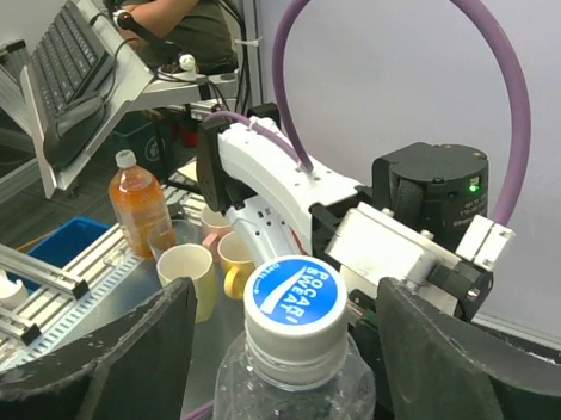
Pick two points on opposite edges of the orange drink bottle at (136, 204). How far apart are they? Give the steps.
Real size ≈ 8.7 cm
Edge pixels: (116, 212), (162, 194)
Apparent size = sqrt((162 - 116)^2 + (212 - 194)^2) = 49 px
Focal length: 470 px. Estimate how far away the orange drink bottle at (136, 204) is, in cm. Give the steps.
Depth = focal length * real size / apparent size = 470 * 8.7 / 49 = 83.4 cm
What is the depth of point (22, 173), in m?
2.195
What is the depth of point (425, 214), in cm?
26.1
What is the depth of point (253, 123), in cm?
48.3
